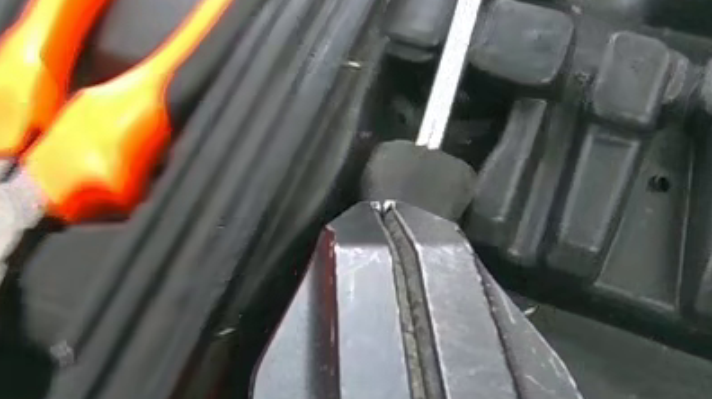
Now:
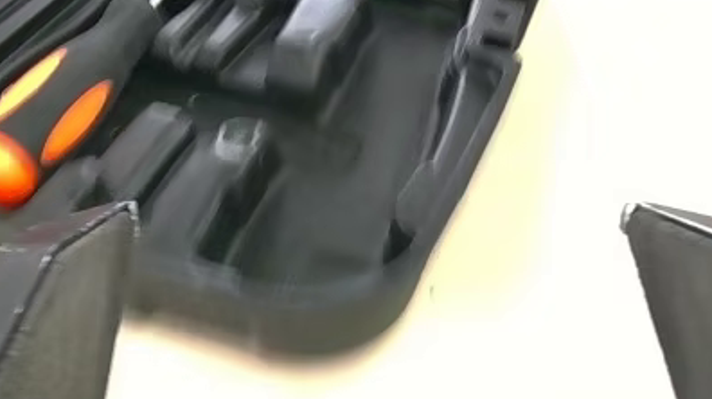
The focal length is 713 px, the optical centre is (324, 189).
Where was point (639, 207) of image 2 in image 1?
out of view
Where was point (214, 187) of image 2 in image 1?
out of view
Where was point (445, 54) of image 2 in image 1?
out of view
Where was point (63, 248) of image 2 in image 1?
out of view
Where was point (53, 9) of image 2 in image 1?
[286, 179]
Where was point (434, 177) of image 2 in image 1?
out of view
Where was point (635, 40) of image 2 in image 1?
out of view
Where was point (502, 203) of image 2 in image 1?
out of view
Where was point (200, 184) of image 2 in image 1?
out of view
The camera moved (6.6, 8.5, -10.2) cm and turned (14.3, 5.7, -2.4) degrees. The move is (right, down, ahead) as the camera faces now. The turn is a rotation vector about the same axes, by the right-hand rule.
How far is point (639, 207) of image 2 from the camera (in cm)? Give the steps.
In image 1: out of view, so can't triangulate
Estimated depth ≈ 10.0 cm
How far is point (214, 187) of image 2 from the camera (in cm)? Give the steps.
In image 1: out of view, so can't triangulate
Estimated depth ≈ 18.0 cm
